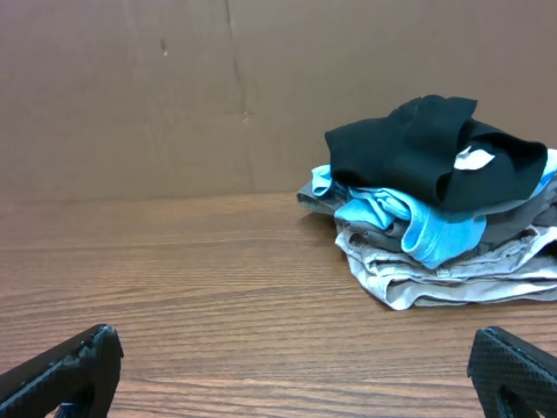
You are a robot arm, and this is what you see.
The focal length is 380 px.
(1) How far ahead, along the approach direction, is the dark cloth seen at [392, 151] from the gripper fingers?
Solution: approximately 29.9cm
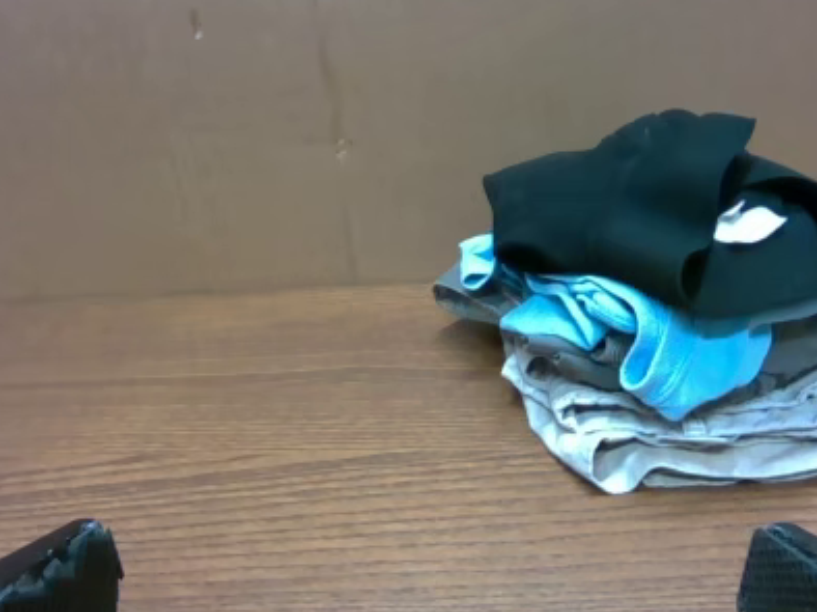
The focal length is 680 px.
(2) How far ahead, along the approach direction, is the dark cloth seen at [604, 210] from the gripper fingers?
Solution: approximately 29.9cm
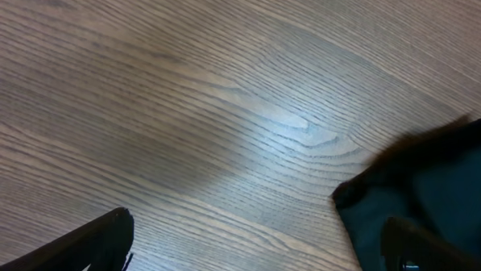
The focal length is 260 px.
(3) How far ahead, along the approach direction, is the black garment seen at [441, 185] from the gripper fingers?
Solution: approximately 16.8cm
